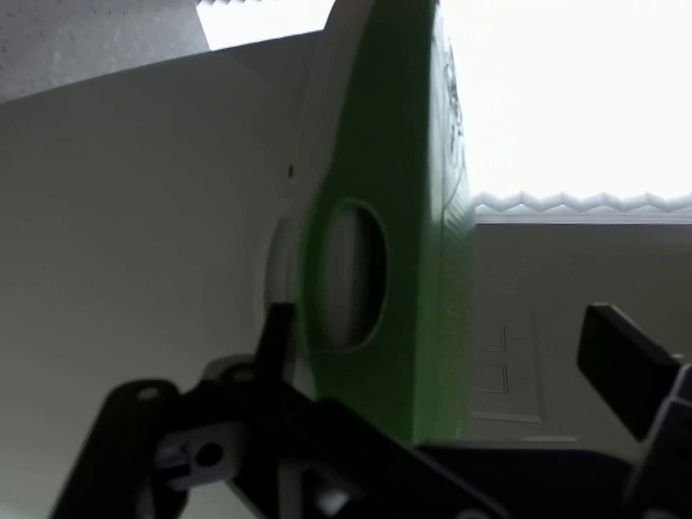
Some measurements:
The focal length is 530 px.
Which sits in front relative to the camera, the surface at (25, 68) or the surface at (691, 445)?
The surface at (691, 445)
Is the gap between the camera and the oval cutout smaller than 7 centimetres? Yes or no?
No
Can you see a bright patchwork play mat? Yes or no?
No
